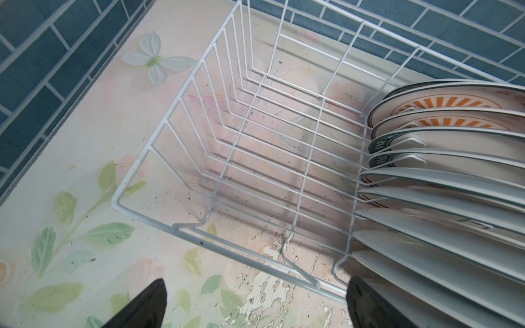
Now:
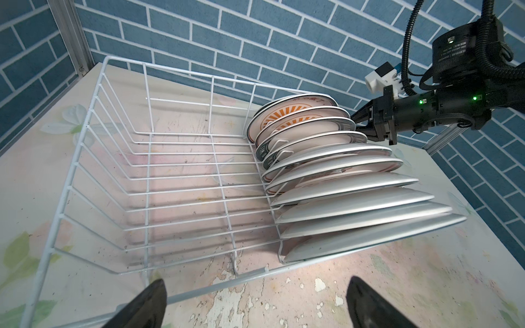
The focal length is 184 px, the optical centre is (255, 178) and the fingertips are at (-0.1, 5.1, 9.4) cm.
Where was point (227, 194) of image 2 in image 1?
[311, 172]
